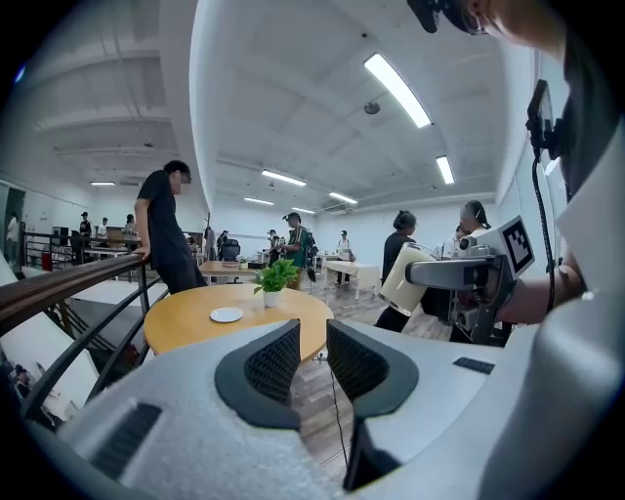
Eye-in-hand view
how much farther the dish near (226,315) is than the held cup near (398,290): 0.45 m
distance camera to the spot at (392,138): 2.67 m
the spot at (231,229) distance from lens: 5.81 m
